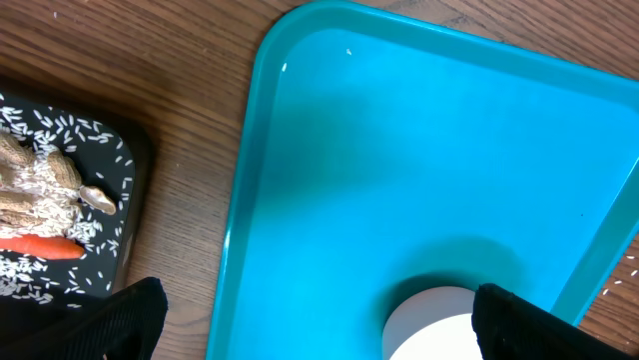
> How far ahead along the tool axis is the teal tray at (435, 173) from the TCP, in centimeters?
14.6 cm.
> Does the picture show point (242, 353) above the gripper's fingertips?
No.
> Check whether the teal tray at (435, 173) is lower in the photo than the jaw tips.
No.
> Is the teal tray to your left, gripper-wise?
No.
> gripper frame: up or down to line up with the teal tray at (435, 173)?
Down.
